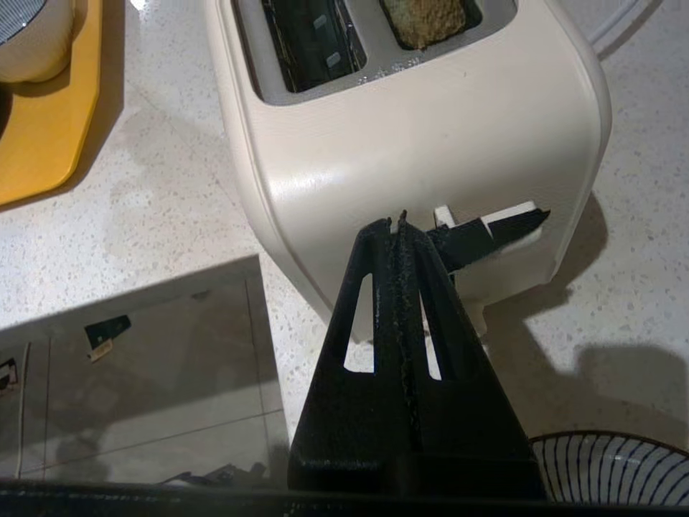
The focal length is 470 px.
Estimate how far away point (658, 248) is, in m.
0.281
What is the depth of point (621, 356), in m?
0.261
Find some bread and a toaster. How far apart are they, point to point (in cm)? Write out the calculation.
Bread: at (419, 24), depth ≈ 15.9 cm
Toaster: at (451, 131), depth ≈ 14.5 cm
Gap across the image ≈ 4.2 cm
Depth gap = 15.9 − 14.5 = 1.4 cm
Straight-line distance = √(gap across the image² + depth gap²) = √(4.2² + 1.4²) = 4.4 cm
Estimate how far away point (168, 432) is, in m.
1.243
